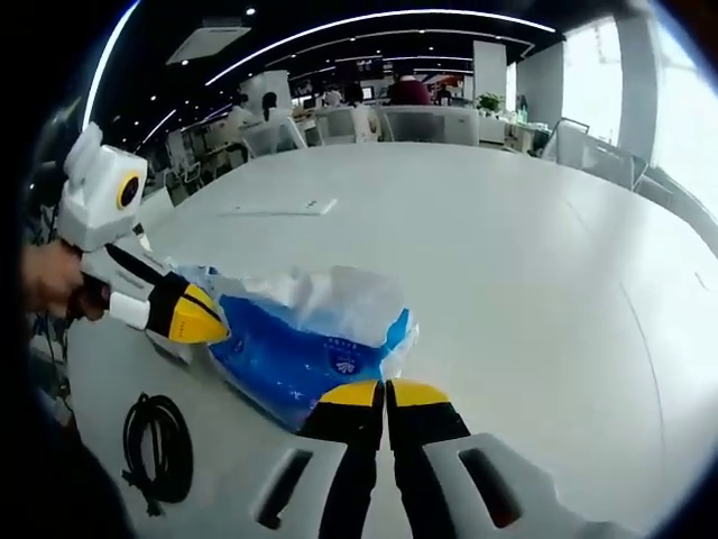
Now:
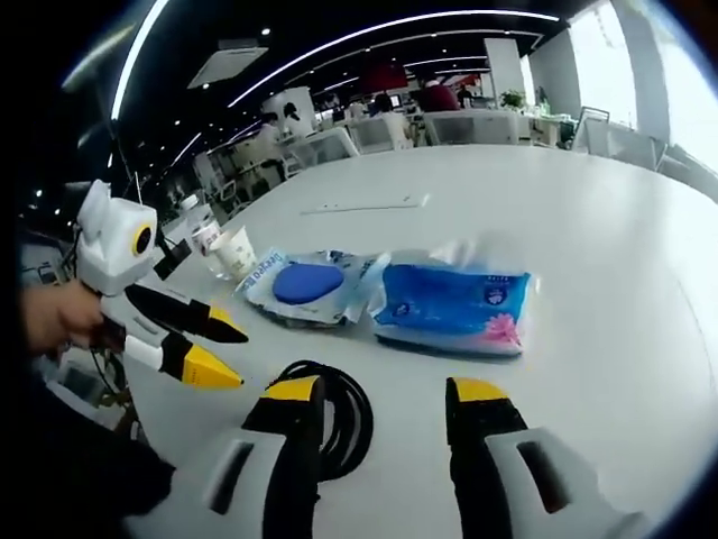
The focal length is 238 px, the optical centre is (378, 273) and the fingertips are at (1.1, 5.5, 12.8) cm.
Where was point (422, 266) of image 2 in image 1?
[258, 303]
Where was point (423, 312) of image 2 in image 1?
[249, 358]
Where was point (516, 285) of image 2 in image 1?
[373, 358]
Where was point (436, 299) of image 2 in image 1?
[265, 346]
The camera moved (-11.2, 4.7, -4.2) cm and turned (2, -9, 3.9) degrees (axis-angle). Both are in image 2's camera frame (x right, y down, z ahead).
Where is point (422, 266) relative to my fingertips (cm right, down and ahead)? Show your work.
In image 1: (258, 303)
Lens distortion: too large to triangulate
Depth ~ 22.2 cm
Right of the camera = (x - centre x) * depth / focal length = (422 - 378) * 22.2 / 238 = 4.1 cm
Down from the camera = (y - centre y) * depth / focal length = (266 - 273) * 22.2 / 238 = -0.7 cm
From the fingertips = (right, down, depth) - fingertips = (4.1, -0.7, 22.2) - (1.1, 5.5, 12.8) = (3.0, -6.2, 9.4) cm
Between the fingers? no
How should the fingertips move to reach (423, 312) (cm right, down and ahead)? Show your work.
In image 1: (249, 358)
Lens distortion: too large to triangulate
Depth ~ 21.0 cm
Right of the camera = (x - centre x) * depth / focal length = (423 - 378) * 21.0 / 238 = 4.0 cm
Down from the camera = (y - centre y) * depth / focal length = (312 - 273) * 21.0 / 238 = 3.4 cm
From the fingertips = (right, down, depth) - fingertips = (4.0, 3.4, 21.0) - (1.1, 5.5, 12.8) = (2.9, -2.1, 8.2) cm
Between the fingers? no
